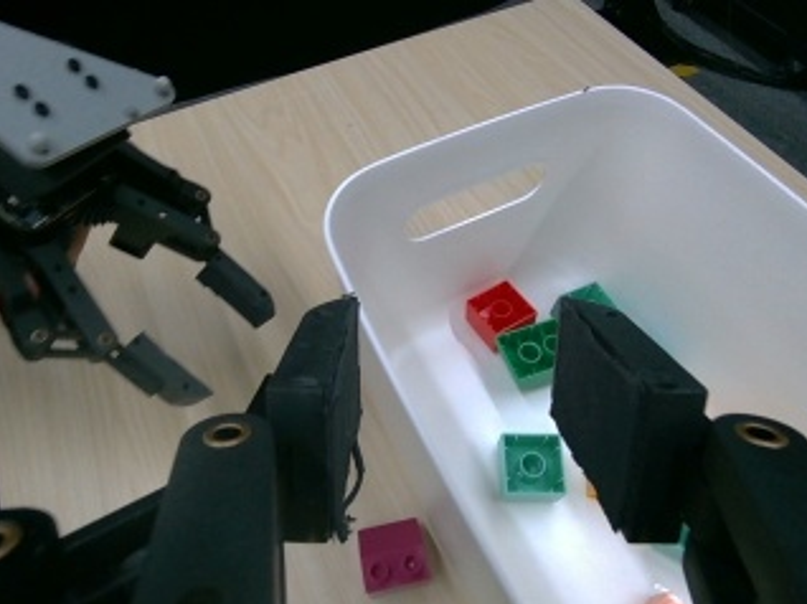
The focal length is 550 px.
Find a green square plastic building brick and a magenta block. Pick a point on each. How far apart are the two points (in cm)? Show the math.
Green square plastic building brick: at (529, 450), depth ≈ 29.5 cm
Magenta block: at (394, 559), depth ≈ 26.1 cm
Offset across the image ≈ 8.3 cm
Depth offset = 29.5 − 26.1 = 3.4 cm
Straight-line distance = √(offset across the image² + depth offset²) = √(8.3² + 3.4²) = 9.0 cm
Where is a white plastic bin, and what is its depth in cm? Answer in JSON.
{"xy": [656, 216], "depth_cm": 29.1}
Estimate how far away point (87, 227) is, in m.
0.261
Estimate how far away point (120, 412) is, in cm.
33.1
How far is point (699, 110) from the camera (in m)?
0.481
